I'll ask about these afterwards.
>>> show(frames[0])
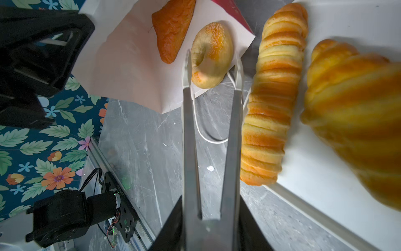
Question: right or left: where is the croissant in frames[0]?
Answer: right

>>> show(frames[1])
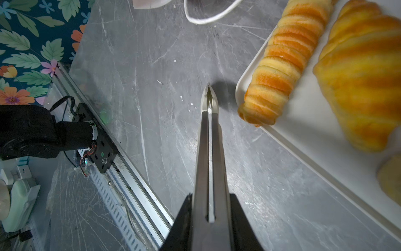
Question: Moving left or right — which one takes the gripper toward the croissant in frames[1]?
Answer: right

